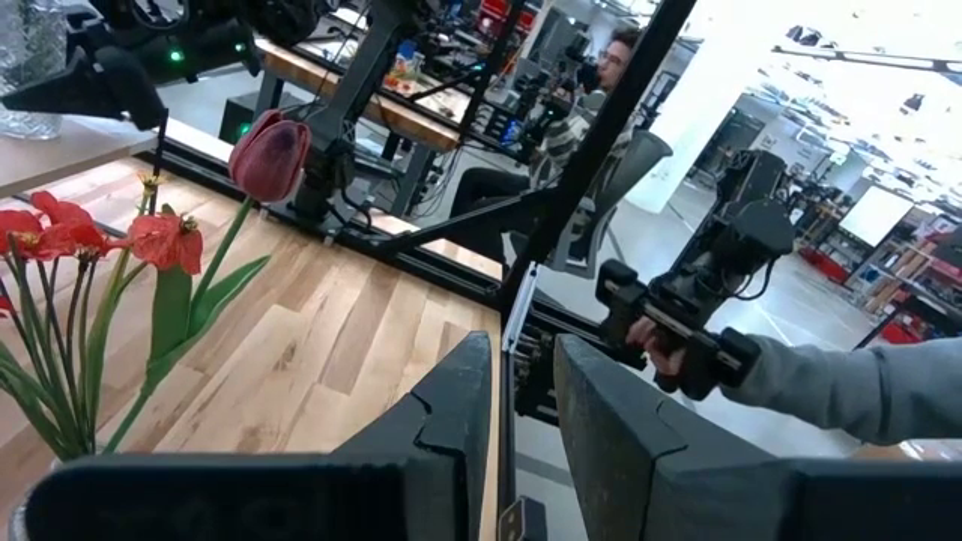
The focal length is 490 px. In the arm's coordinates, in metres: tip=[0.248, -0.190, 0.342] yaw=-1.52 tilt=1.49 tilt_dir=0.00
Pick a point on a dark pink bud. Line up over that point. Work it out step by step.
Dark pink bud: at (271, 155)
Where the gripper would land: below the picture
Error right in the picture ~ -0.115 m
Error up in the picture ~ 0.170 m
Picture right, in the arm's axes = (cos(yaw), sin(yaw)) = (cos(-1.52), sin(-1.52)) = (0.051, -0.999)
Picture up, in the arm's axes = (-sin(yaw), cos(yaw)) = (0.999, 0.051)
Move = error right * picture right + error up * picture up = -0.115 * (0.051, -0.999) + 0.170 * (0.999, 0.051) = (0.164, 0.124) m
Target = tip + move = (0.248, -0.190) + (0.164, 0.124) = (0.412, -0.066) m
Length of the move = sqrt(0.164**2 + 0.124**2) = 0.206 m
Already lined up (within 0.02 m)? 0.206 >= 0.02, so no
